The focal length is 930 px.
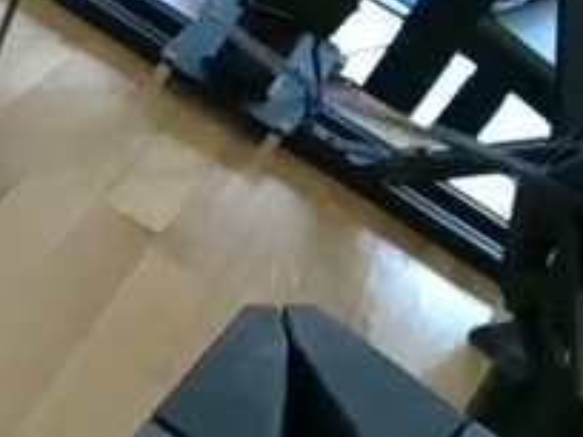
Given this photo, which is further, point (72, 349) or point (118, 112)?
point (118, 112)

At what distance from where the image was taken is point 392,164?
787mm

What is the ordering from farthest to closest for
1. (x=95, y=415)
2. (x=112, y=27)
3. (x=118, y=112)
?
(x=112, y=27) → (x=118, y=112) → (x=95, y=415)

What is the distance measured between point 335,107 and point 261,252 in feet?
0.758

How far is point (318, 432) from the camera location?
82mm

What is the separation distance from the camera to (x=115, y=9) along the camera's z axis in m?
0.792

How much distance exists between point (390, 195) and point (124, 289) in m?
0.297

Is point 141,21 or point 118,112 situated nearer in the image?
point 118,112

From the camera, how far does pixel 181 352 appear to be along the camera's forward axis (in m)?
0.556

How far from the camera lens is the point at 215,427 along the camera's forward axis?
0.073 m

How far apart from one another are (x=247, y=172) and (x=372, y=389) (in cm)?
65.8

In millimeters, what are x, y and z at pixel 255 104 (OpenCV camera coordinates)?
(-32, -96, 772)

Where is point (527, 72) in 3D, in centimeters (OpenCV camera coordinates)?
(26.5, -16.7, 108.6)

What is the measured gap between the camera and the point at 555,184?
33.9cm

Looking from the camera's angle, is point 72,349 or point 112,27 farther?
point 112,27

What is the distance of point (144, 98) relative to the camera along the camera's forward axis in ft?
2.421

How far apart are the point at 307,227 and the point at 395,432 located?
647 mm

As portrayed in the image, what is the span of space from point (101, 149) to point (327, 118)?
0.236 m

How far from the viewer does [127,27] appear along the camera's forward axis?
0.781 metres

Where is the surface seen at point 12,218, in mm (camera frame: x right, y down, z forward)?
(-175, 0, 564)

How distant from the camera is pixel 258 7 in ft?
2.359

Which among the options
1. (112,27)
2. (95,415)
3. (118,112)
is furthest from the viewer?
(112,27)

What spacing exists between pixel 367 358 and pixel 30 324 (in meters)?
0.451
